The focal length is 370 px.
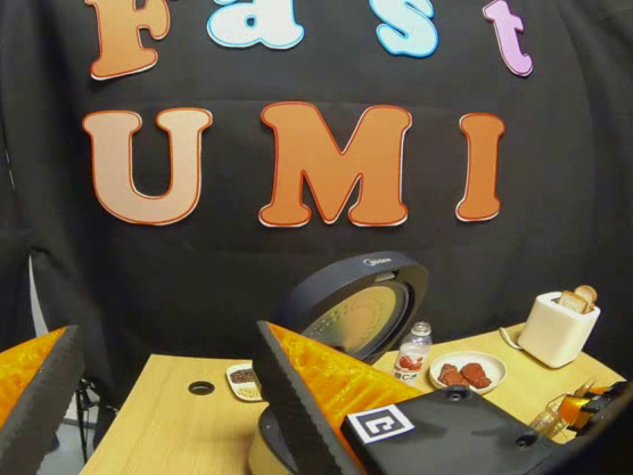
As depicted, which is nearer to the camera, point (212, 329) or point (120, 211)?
point (120, 211)

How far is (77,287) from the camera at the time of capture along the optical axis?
876 millimetres

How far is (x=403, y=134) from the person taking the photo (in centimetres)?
87.1

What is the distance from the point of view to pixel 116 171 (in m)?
0.779

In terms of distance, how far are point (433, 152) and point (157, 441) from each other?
36.94 inches

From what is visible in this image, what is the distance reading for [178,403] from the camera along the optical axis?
67.0cm

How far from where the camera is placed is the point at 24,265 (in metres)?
0.758

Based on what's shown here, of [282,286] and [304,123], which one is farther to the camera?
[282,286]

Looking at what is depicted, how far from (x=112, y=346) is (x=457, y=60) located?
141.9 centimetres

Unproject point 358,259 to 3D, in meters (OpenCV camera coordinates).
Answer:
(0.049, 0.028, 0.420)

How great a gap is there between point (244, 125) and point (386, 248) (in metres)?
0.494

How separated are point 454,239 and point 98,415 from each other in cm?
141.2

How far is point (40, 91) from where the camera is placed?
26.33 inches

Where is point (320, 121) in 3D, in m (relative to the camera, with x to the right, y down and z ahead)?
(0.021, -0.300, 0.819)

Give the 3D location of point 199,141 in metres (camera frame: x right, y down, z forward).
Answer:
(-0.264, -0.252, 0.782)

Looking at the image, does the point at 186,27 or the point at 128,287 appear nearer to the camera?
the point at 186,27

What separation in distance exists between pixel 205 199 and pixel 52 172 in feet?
1.410

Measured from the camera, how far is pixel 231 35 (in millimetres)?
737

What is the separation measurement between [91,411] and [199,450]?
0.974 metres

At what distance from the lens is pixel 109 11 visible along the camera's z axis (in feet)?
2.126

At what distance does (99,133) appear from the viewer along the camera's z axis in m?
0.742
